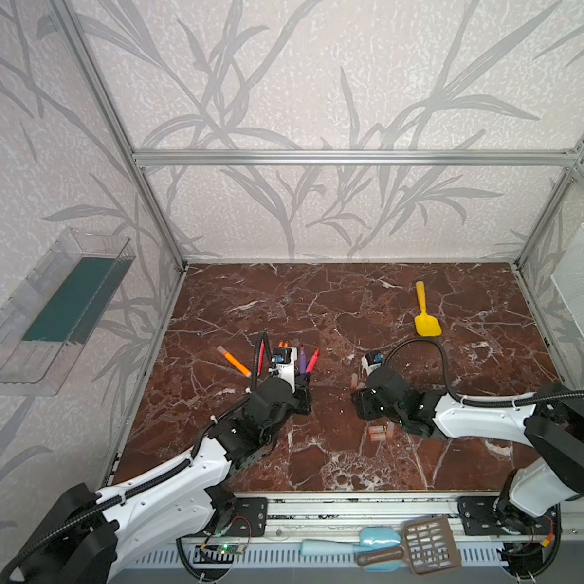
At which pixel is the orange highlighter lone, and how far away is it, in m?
(244, 370), 0.967 m
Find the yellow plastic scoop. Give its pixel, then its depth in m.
(426, 325), 1.061 m
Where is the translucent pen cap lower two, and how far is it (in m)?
(377, 432), 0.870 m
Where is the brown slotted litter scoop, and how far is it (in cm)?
(431, 536), 73.4 cm
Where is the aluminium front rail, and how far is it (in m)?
(321, 510), 0.765 m
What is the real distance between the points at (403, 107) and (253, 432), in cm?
81.9
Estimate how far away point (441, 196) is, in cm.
109.4
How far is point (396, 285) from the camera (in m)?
1.176
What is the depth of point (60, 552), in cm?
43.0
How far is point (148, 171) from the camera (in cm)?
100.9
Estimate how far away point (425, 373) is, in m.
0.972
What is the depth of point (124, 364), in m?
0.971
